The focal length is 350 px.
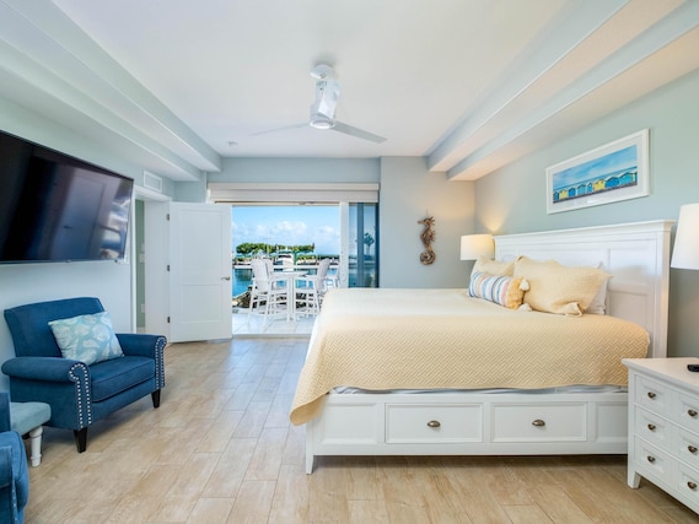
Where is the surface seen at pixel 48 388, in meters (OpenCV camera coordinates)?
(-1.83, 0.77, 2.04)

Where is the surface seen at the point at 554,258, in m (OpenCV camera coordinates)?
(1.75, -0.03, 3.05)

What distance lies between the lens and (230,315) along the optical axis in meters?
4.78

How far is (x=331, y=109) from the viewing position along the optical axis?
2.64 meters

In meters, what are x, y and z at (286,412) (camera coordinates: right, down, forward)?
(-0.48, 1.15, 2.64)

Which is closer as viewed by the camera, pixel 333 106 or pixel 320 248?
pixel 333 106

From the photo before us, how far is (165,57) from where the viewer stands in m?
2.37

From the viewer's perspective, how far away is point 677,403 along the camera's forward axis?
63.8 inches

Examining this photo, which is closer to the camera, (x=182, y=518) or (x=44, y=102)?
(x=182, y=518)

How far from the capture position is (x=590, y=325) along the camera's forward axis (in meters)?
2.03

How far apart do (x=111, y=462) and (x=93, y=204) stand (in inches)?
75.0

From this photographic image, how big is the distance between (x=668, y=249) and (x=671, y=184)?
0.42m

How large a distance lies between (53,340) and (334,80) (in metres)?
2.69

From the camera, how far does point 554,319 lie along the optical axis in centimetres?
211

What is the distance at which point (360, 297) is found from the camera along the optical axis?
309cm

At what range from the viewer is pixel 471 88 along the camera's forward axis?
115 inches

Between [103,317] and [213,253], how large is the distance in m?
2.12

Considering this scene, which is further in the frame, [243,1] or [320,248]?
[320,248]

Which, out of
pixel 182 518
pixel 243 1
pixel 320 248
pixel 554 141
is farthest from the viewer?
pixel 320 248

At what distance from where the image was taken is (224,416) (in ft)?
8.43

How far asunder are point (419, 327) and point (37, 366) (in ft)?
7.54

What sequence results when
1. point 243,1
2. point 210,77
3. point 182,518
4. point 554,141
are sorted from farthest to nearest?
point 554,141
point 210,77
point 243,1
point 182,518

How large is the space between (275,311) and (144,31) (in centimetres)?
512
